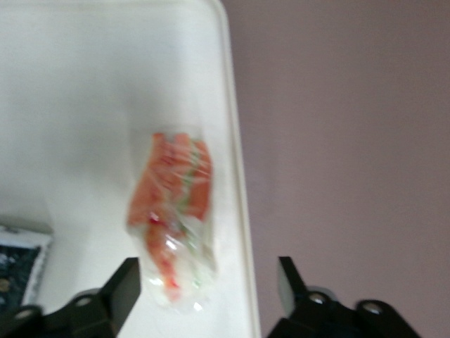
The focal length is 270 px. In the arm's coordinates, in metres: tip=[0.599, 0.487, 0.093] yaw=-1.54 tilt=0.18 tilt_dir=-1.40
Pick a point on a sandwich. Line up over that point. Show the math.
Sandwich: at (172, 211)
Going straight down, the gripper lands at: (201, 226)
Gap right in the image ~ -0.023 m
Gap up in the image ~ 0.016 m
Image right, in the arm's axes = (cos(yaw), sin(yaw)) = (cos(-1.54), sin(-1.54)) = (0.031, -1.000)
Image up, in the arm's axes = (-sin(yaw), cos(yaw)) = (1.000, 0.031)
Move = gap right * image right + gap up * image up = -0.023 * (0.031, -1.000) + 0.016 * (1.000, 0.031) = (0.015, 0.023) m
Goal = tip + move = (0.599, 0.487) + (0.015, 0.023) = (0.614, 0.510) m
Length of the move = sqrt(0.015**2 + 0.023**2) = 0.027 m
Lined up before the move (within 0.02 m)? 0.027 >= 0.02, so no
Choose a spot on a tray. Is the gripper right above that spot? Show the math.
Tray: at (84, 105)
Going straight down, the gripper lands at: (201, 226)
Gap right in the image ~ -0.093 m
Gap up in the image ~ 0.101 m
Image right, in the arm's axes = (cos(yaw), sin(yaw)) = (cos(-1.54), sin(-1.54)) = (0.031, -1.000)
Image up, in the arm's axes = (-sin(yaw), cos(yaw)) = (1.000, 0.031)
Move = gap right * image right + gap up * image up = -0.093 * (0.031, -1.000) + 0.101 * (1.000, 0.031) = (0.098, 0.096) m
Goal = tip + move = (0.599, 0.487) + (0.098, 0.096) = (0.697, 0.583) m
Length of the move = sqrt(0.098**2 + 0.096**2) = 0.137 m
Lined up (within 0.02 m)? 0.137 >= 0.02, so no
